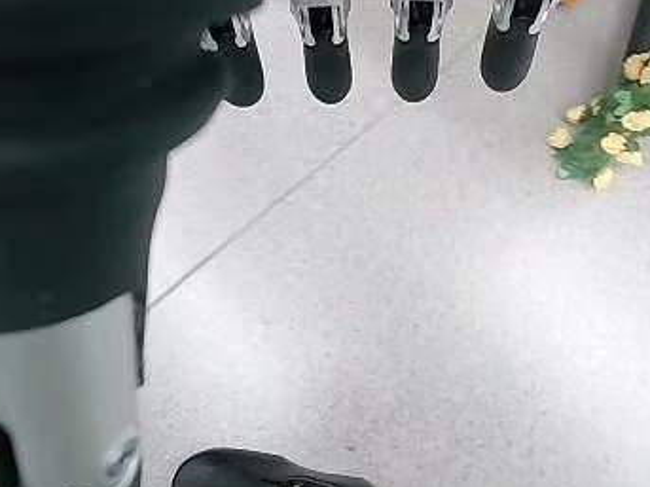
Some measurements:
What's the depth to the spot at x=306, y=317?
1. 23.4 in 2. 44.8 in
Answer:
1
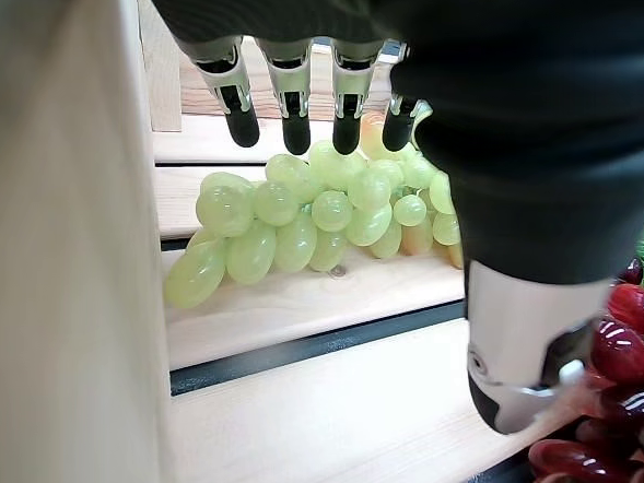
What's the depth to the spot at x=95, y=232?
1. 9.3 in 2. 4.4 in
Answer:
2
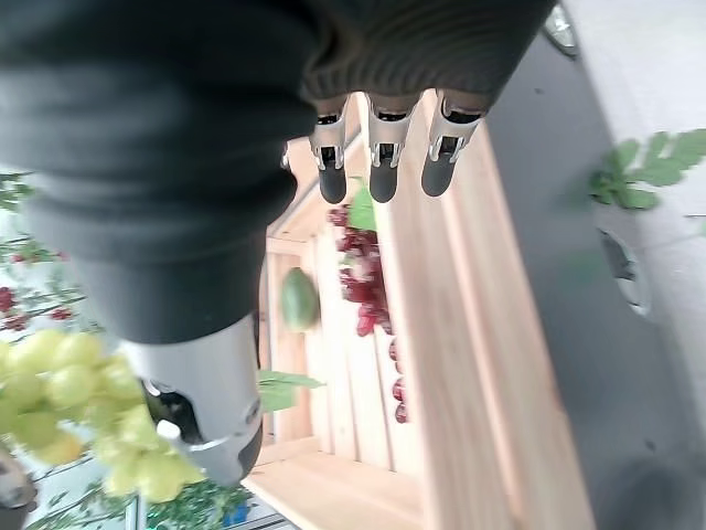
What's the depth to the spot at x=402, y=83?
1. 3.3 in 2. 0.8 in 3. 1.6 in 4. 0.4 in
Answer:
1
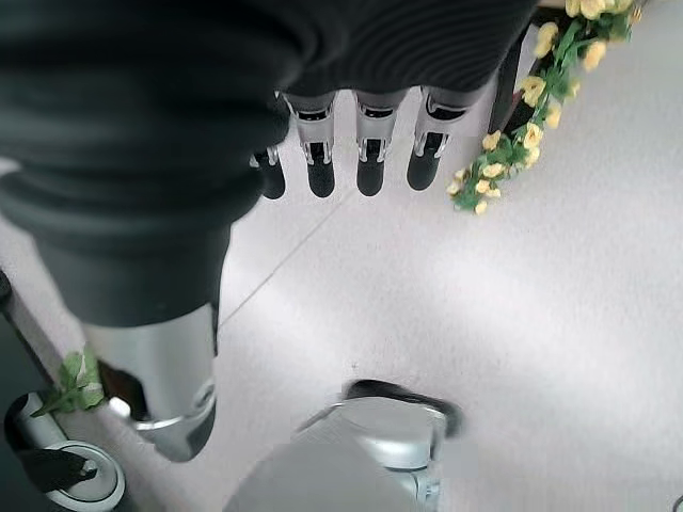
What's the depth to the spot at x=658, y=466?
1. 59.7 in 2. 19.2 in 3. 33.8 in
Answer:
2
